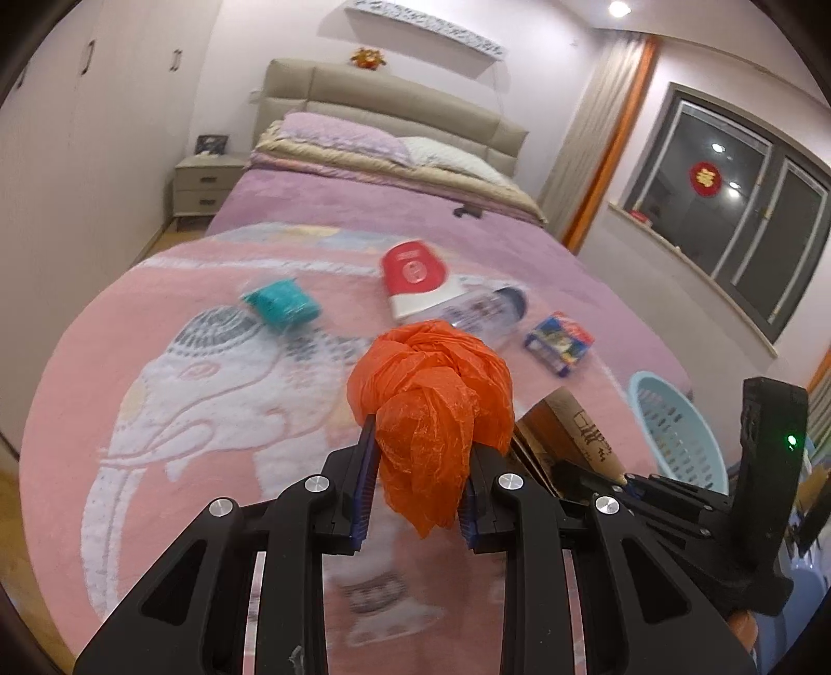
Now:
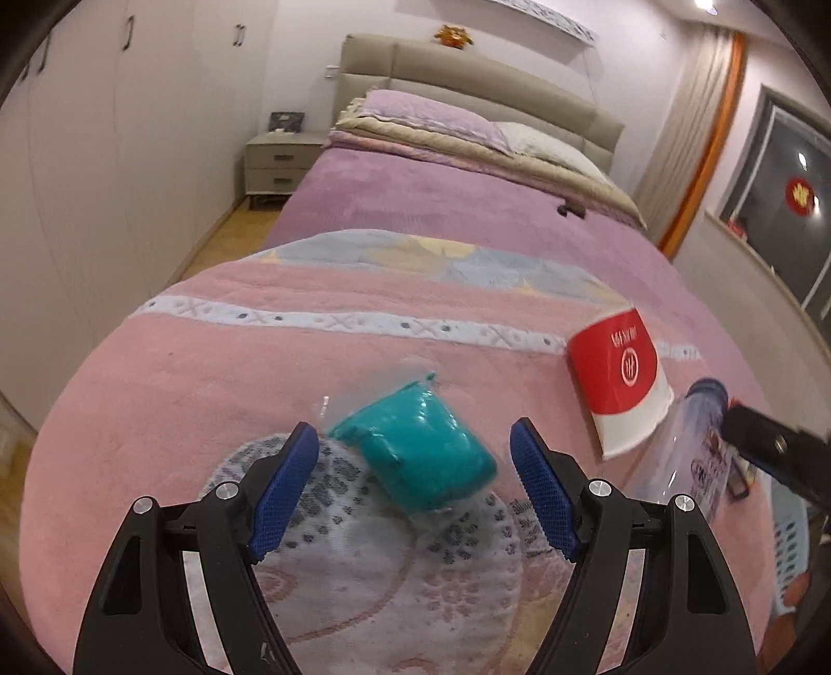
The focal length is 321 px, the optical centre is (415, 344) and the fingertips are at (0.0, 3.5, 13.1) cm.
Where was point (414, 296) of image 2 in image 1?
[292, 253]
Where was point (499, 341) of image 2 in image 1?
[340, 270]
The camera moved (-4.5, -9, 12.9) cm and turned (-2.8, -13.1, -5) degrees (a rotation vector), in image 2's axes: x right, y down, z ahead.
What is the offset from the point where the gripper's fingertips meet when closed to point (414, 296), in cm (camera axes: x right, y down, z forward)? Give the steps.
Match in image 1: (292, 253)
Lens distortion: too large to triangulate
Estimated depth ~ 19.7 cm
Right of the camera = (x - centre x) * depth / focal length = (414 - 415) * 19.7 / 321 = -0.1 cm
Down from the camera = (y - centre y) * depth / focal length = (296 - 344) * 19.7 / 321 = -2.9 cm
Offset = (right, down, depth) - fingertips = (-0.1, -2.9, 19.7) - (0.0, 3.5, 13.1) = (-0.1, -6.4, 6.6) cm
Is that point where the fingertips would close? no
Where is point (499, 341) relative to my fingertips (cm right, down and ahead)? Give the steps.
Match in image 1: (340, 270)
Lens distortion: small
Without the rotation = (340, 270) rotated by (2.8, 13.1, 5) degrees = (421, 252)
Disparity in y = 252 - 341 = -89 px
Pixels from centre = 252 - 344 = -92 px
Depth = (focal length * move down - pixels from centre * move ahead) / disparity = (321 * (-9) - (-92) * 12.9) / (-89) = (-2889 - (-1186.8)) / (-89) = -1702.2 / (-89) = 19.1 cm
Right of the camera = (x - centre x) * depth / focal length = (499 - 415) * 19.1 / 321 = 5.0 cm
Down from the camera = (y - centre y) * depth / focal length = (341 - 344) * 19.1 / 321 = -0.2 cm
Offset = (right, down, depth) - fingertips = (5.0, -0.2, 19.1) - (0.0, 3.5, 13.1) = (5.0, -3.7, 6.0) cm
Is that point where the fingertips would close? no
